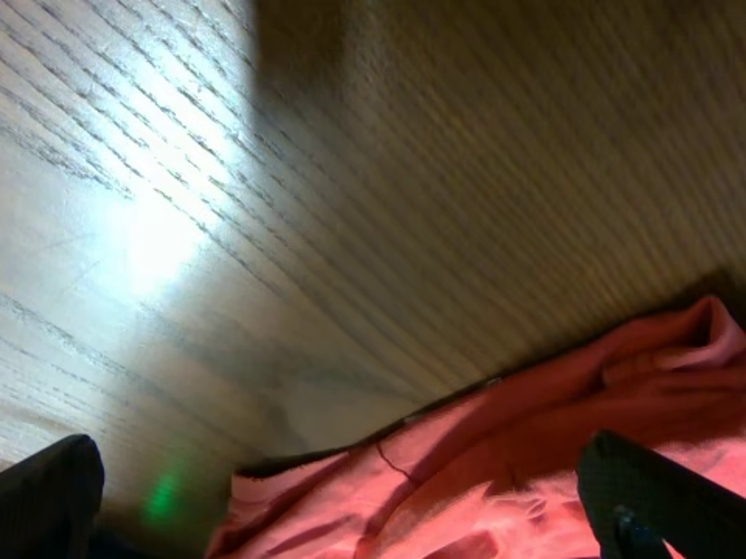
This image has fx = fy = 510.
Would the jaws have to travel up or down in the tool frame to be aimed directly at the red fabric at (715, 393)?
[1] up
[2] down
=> 2
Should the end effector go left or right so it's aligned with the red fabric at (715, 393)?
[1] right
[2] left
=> 1
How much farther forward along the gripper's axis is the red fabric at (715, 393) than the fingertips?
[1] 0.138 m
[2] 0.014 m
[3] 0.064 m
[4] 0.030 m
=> 3
